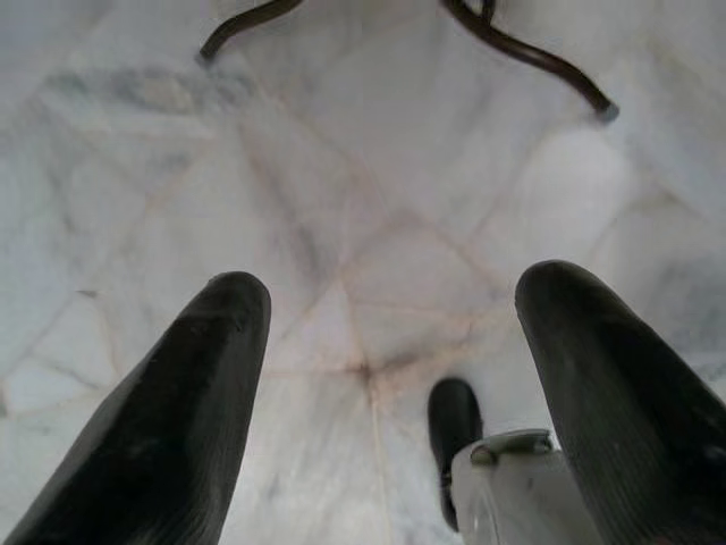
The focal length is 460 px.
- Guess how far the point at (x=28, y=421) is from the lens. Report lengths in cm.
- 72.3 centimeters
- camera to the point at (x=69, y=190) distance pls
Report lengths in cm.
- 78.2 centimeters
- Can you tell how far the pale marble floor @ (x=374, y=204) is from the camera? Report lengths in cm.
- 69.7 centimeters
